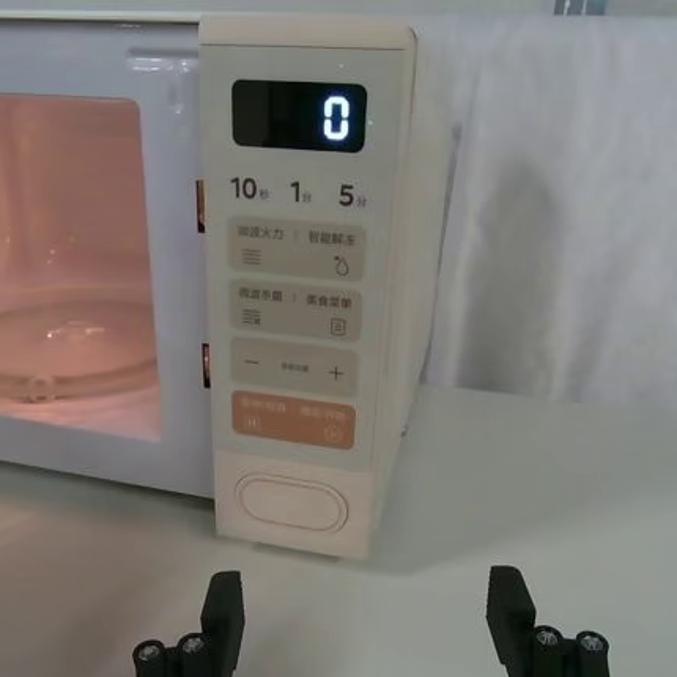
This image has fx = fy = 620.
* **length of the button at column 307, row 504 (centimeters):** 5.6
